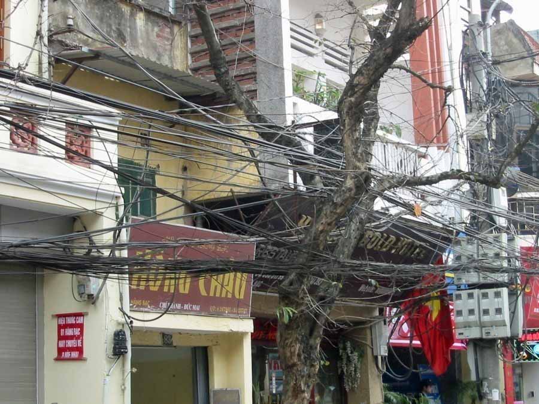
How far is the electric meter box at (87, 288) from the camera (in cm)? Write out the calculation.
Endpoints: (88, 275), (88, 300)
True span ≈ 26.8 cm
Apparent span = 300 - 275 = 25 px
Focal length ≈ 830 px
Distance = focal length × true span / apparent span = 830 × 26.8 / 25 = 889.8 cm
